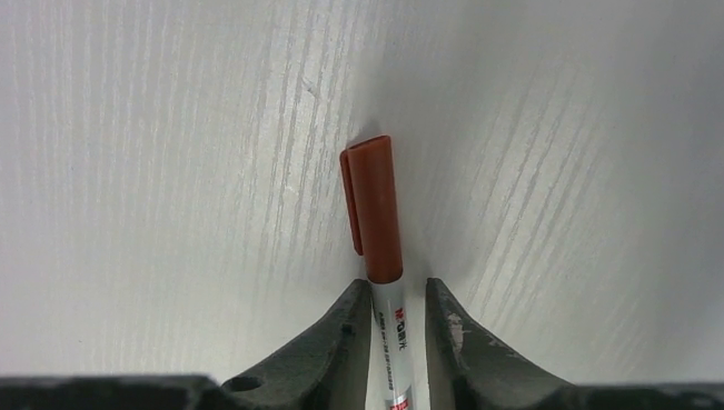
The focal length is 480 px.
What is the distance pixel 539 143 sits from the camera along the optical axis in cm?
12.6

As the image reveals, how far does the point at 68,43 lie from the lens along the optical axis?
13.0 cm

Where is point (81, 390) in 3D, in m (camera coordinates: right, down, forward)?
(-0.020, 0.013, 0.035)

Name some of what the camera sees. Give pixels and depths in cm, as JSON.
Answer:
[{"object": "cap", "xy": [374, 207], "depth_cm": 13.0}]

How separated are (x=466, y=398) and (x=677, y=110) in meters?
0.10

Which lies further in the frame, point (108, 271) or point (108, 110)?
point (108, 271)

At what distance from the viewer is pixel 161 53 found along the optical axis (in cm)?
12.8

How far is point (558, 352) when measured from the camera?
0.495ft

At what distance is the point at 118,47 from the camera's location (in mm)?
129

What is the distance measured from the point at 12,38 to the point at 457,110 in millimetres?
115

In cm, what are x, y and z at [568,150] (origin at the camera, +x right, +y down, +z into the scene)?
(5.6, -1.5, 12.6)

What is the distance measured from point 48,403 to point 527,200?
0.395ft

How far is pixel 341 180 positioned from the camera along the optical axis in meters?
0.14

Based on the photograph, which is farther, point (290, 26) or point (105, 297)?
point (105, 297)

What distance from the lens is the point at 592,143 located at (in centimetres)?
12.4

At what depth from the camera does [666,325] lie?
14.3cm

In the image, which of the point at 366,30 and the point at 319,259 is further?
the point at 319,259

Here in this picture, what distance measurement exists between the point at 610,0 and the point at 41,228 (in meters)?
0.17
